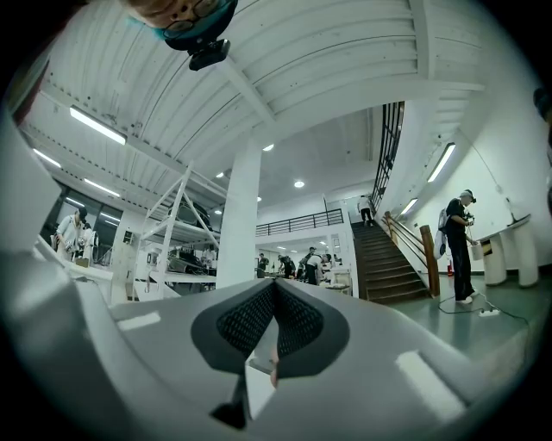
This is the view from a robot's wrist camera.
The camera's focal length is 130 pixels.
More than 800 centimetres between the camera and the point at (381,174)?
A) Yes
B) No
B
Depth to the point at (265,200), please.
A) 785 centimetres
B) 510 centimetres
A
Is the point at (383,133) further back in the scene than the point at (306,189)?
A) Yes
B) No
B
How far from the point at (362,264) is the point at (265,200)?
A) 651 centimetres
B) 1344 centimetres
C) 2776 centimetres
A
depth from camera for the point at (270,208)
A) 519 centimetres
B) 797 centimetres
B
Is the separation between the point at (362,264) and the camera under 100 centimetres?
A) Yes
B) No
B
